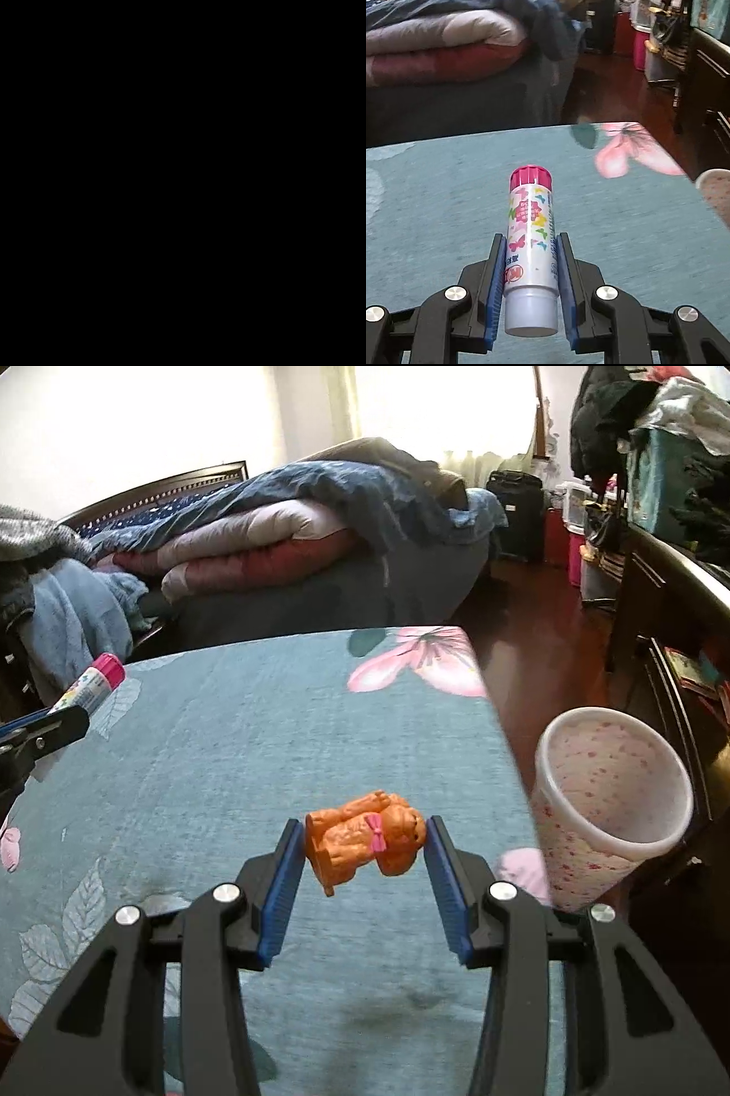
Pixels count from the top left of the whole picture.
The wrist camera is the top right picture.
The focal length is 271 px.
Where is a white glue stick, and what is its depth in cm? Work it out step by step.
Position in the image: (530, 253)
Endpoints: (506, 251), (556, 251)
Apparent span = 556 - 506 = 50 px
Physical span ≈ 2.0 cm
Distance from the camera = focal length · physical span / apparent span = 271 · 2.0 / 50 = 10.8 cm
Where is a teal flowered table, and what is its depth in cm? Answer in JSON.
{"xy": [428, 204], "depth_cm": 30.3}
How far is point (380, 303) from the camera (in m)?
0.203
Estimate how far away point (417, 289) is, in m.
0.220
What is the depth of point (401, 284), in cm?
22.2
